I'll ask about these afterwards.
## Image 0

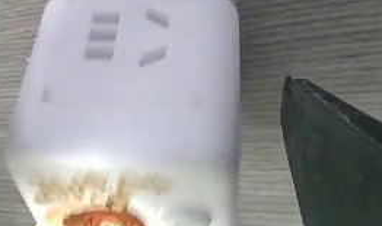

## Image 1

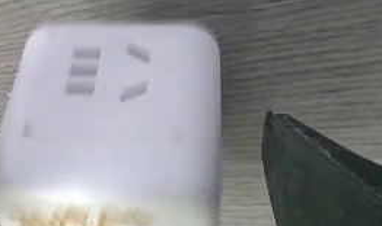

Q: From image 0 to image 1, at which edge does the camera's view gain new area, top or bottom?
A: top
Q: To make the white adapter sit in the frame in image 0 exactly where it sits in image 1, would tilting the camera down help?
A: no
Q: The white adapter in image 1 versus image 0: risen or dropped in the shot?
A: dropped
